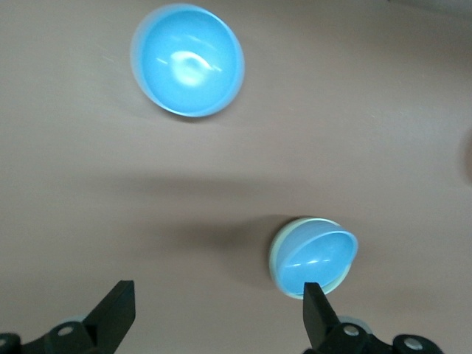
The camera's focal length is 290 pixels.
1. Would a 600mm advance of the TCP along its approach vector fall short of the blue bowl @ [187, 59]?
No.
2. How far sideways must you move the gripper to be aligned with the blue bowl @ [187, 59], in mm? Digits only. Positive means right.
-62
